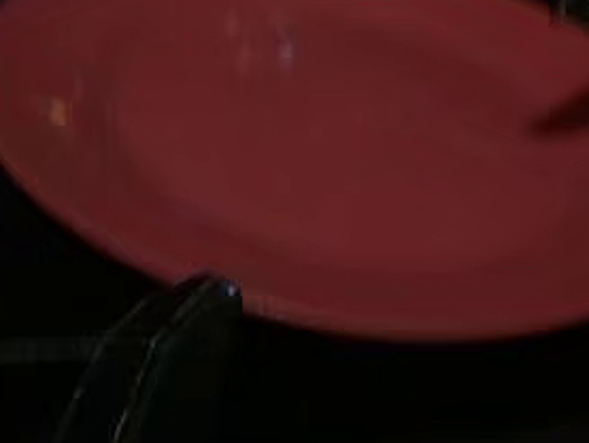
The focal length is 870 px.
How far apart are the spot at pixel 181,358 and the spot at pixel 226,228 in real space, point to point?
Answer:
5.3 in.
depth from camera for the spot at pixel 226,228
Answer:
9.0 in.
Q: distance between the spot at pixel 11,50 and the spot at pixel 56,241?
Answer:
2.6 in.
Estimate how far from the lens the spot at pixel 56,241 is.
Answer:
8.7 in.
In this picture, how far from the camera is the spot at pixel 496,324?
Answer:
7.6 in.
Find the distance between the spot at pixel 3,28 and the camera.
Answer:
10.2 in.
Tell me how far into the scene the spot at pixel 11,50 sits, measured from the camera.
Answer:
10.0 in.
